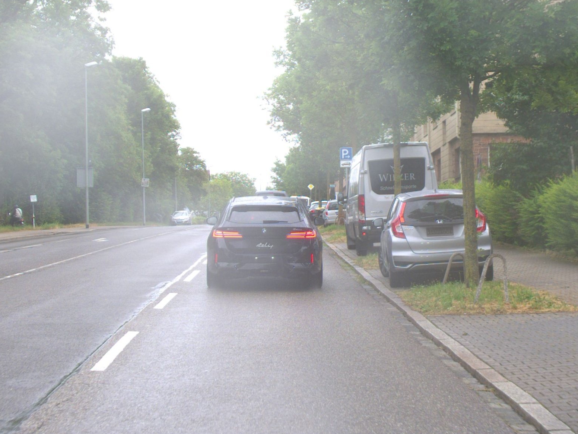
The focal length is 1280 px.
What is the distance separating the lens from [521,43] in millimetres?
16773

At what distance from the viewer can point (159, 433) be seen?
8239mm

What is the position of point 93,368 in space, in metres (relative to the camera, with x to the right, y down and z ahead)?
(-1.70, 1.31, 11.06)

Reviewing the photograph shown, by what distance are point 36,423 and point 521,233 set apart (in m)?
23.5

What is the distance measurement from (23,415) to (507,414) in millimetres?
3379

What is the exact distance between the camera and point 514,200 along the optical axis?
31059mm

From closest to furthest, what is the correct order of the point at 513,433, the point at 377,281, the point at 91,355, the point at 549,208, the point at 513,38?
the point at 513,433 → the point at 91,355 → the point at 513,38 → the point at 377,281 → the point at 549,208

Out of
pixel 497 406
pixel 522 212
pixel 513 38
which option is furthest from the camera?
pixel 522 212

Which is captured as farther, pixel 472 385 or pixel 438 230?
pixel 438 230

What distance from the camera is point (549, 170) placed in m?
29.8

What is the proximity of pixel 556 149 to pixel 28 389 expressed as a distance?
21.4 m

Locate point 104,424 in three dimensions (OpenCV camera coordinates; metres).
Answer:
(-1.24, 1.38, 8.54)

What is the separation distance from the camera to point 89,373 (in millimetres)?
10749

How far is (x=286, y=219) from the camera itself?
19.8 metres

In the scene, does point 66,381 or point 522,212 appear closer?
point 66,381

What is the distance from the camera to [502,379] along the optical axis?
10529mm

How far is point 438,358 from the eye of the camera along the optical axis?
1196cm

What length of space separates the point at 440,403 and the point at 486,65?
8.39m

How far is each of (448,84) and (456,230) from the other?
2.67m

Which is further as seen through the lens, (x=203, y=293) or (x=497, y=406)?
(x=203, y=293)

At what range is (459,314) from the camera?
51.6 feet

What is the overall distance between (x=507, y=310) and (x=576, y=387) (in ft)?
18.8

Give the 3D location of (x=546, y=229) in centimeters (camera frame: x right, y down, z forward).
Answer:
(569, 27, 2825)
